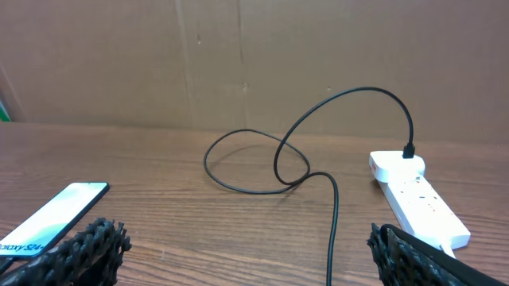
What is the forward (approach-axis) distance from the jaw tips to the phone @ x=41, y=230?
7.7 inches.

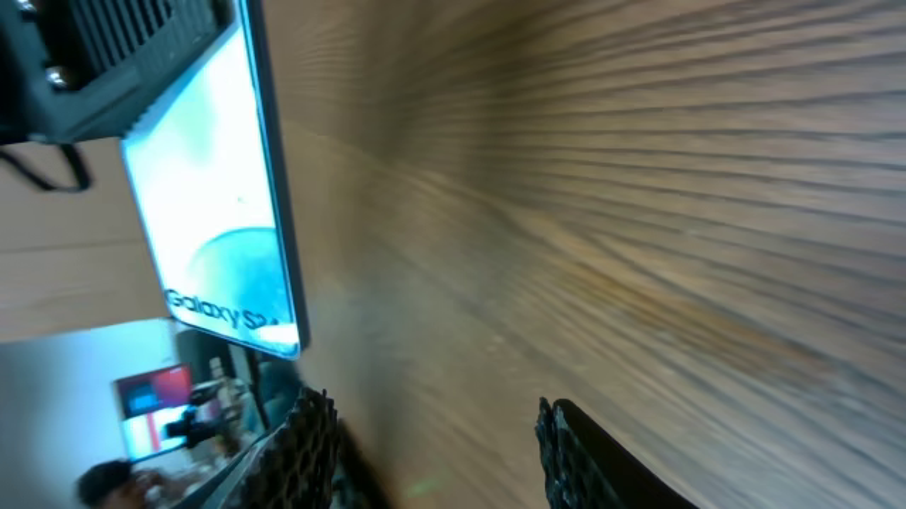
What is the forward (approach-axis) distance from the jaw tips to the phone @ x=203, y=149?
3.2 inches.

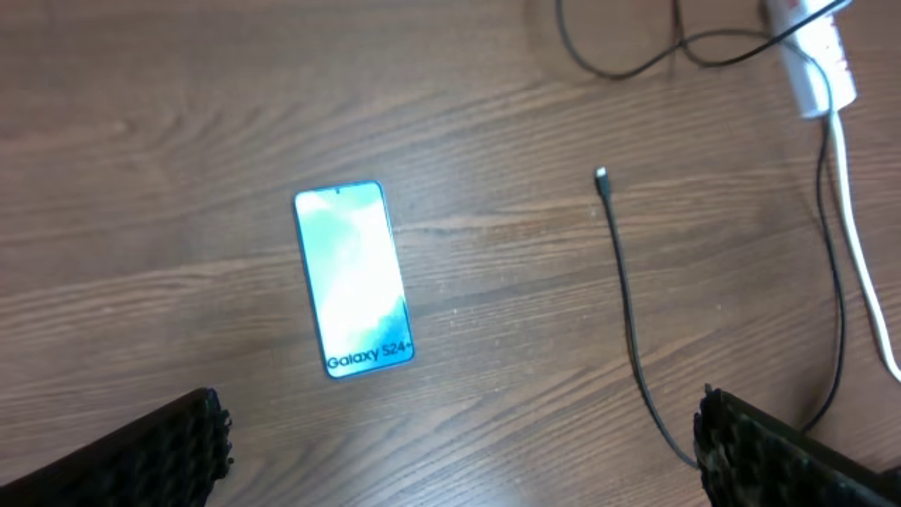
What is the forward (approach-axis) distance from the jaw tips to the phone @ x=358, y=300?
10.1 inches.

